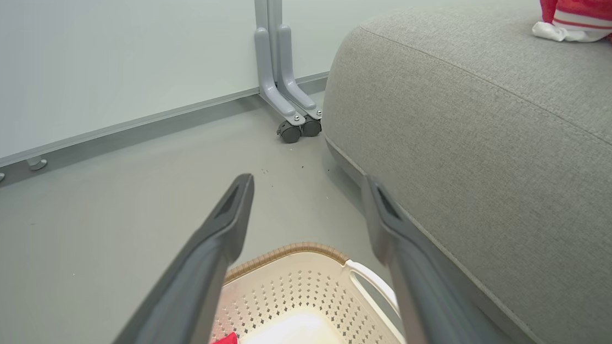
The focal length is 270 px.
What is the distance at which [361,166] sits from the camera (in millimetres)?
479

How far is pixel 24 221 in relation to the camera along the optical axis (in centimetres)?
50.7

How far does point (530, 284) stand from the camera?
283mm

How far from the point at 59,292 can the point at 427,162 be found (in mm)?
610

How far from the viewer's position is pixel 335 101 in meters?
0.487

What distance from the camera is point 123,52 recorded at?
54.4 cm

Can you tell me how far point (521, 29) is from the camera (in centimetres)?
33.7

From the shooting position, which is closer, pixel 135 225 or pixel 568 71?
pixel 568 71

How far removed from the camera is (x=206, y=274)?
6.8 cm

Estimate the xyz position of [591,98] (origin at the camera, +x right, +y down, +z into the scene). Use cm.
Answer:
(26.9, -6.9, 24.2)

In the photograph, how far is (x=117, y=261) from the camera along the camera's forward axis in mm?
463

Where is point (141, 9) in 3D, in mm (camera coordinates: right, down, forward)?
(-333, -331, 518)

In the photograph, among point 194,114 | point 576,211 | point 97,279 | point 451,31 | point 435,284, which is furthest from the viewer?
point 194,114

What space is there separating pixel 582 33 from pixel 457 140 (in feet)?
0.660

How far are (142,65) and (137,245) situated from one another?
38.9cm

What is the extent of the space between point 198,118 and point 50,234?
17.53 inches

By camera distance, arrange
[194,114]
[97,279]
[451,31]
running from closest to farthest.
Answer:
[451,31] → [97,279] → [194,114]

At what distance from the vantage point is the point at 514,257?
0.289 m

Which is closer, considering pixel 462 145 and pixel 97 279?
pixel 462 145

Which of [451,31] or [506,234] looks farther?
[451,31]

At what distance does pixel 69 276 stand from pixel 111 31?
1.538 feet

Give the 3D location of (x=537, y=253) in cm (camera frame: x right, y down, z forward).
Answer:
(23.5, 8.2, 26.8)

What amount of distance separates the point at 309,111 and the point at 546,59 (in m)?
0.517
